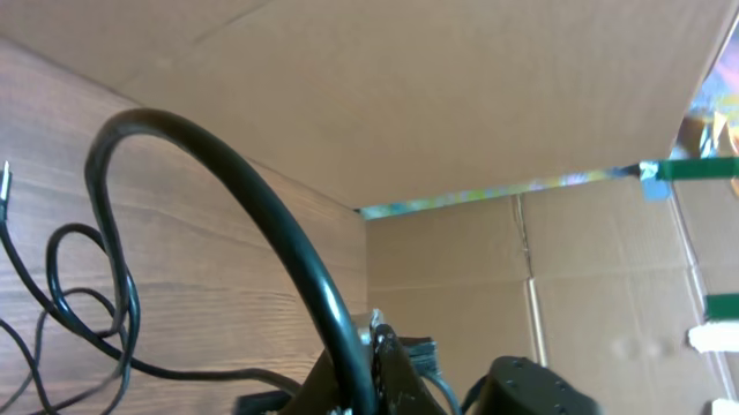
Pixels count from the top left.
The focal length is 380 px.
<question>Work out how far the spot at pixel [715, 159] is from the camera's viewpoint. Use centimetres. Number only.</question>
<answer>75.3</answer>
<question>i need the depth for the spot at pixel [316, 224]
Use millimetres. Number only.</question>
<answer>918</answer>
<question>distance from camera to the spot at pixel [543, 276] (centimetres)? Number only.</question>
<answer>88.5</answer>
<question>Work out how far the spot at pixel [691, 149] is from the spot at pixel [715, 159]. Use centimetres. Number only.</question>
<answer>4.5</answer>
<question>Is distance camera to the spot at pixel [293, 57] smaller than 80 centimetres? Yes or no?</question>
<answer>Yes</answer>
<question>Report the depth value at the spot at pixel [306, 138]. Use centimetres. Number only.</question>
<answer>69.2</answer>
